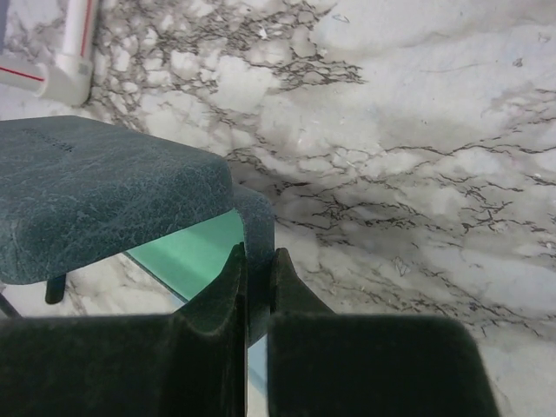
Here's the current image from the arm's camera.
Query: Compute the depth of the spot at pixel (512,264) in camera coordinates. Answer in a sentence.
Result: It's roughly 174 millimetres from the lens.
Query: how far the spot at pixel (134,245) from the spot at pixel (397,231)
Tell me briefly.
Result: roughly 155 millimetres
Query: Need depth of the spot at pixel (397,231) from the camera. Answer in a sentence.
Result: It's roughly 204 millimetres from the lens.
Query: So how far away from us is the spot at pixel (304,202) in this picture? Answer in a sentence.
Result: That's 236 millimetres.
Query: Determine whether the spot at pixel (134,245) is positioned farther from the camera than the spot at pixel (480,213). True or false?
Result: False.
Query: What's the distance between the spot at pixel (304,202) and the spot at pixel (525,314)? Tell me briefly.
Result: Around 139 millimetres.
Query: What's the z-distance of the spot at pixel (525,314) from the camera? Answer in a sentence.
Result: I'd say 171 millimetres.
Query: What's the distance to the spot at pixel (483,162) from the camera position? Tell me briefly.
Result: 180 millimetres or so.
